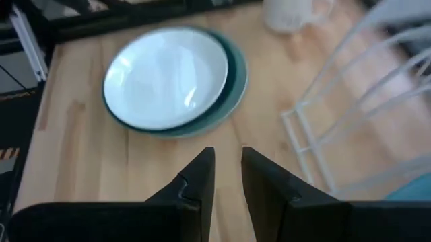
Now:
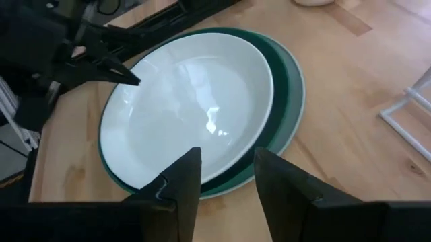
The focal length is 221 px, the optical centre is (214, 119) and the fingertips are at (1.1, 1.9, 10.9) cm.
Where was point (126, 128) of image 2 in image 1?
[124, 86]
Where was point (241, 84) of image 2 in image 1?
[208, 74]
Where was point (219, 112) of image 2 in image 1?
[193, 91]
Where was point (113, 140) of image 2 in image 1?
[114, 93]
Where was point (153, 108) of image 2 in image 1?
[146, 76]
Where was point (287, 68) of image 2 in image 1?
[238, 69]
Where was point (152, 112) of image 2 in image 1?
[144, 79]
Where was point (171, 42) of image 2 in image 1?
[169, 31]
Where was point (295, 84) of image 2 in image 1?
[241, 80]
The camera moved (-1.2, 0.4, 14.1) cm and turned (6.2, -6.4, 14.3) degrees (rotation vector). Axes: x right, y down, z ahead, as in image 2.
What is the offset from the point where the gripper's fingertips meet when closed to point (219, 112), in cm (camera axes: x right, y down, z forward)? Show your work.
Match in image 1: (193, 91)
Lens distortion: small
Without the rotation = (193, 91) rotated by (-6.2, 6.4, -14.3) degrees = (214, 118)
Disparity in y = 118 - 112 = 6 px, too small to triangulate
Depth ≈ 27.6 cm
Right of the camera = (x - centre x) · depth / focal length = (219 - 214) · 27.6 / 221 = 0.6 cm
Down from the camera = (y - centre y) · depth / focal length = (112 - 119) · 27.6 / 221 = -0.9 cm
Offset = (right, down, depth) - fingertips = (0.6, -0.9, 27.6) - (1.1, 1.9, 10.9) = (-0.5, -2.8, 16.7) cm
Between the fingers? no
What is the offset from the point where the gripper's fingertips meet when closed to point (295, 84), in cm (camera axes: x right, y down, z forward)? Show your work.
Match in image 1: (241, 80)
Lens distortion: small
Without the rotation = (241, 80) rotated by (-6.2, 6.4, -14.3) degrees = (258, 95)
Disparity in x = 258 - 295 = -37 px
Pixels from centre = 258 - 214 = 44 px
Depth = (focal length · move right - pixels from centre · move ahead) / disparity = (221 · (-1.2) - 44 · 14.1) / (-37) = (-265.2 - 620.4) / (-37) = -885.6 / (-37) = 23.9 cm
Right of the camera ≈ 8.9 cm
Down from the camera ≈ -3.9 cm
Offset = (right, down, depth) - fingertips = (8.9, -3.9, 23.9) - (1.1, 1.9, 10.9) = (7.8, -5.8, 13.0) cm
Between the fingers? no
